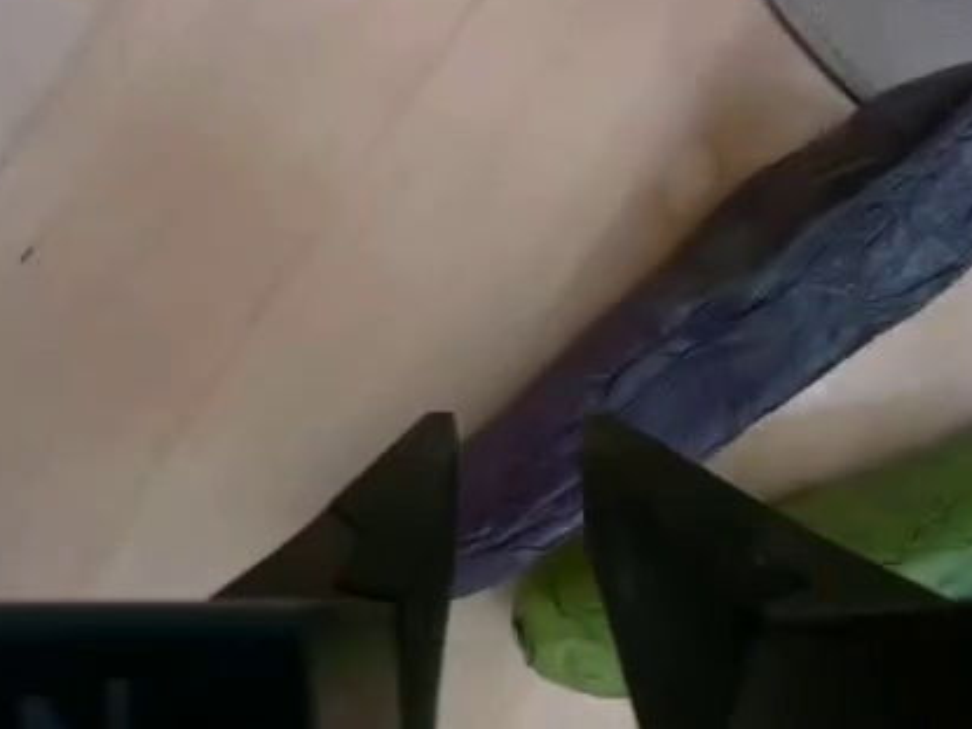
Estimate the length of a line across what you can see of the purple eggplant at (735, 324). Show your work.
Physical span ~ 3.2 cm
Edges: (682, 249), (786, 397)
Apparent span = sqrt((786 - 682)**2 + (397 - 249)**2) = 181 px
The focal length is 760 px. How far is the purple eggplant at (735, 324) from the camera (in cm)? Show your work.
Distance from the camera = focal length * physical span / apparent span = 760 * 3.2 / 181 = 13.4 cm
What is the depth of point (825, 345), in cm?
13.2
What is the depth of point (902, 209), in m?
0.127
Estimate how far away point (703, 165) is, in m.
0.152
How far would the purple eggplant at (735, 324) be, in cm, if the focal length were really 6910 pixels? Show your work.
Distance from the camera = focal length * physical span / apparent span = 6910 * 3.2 / 181 = 122.2 cm
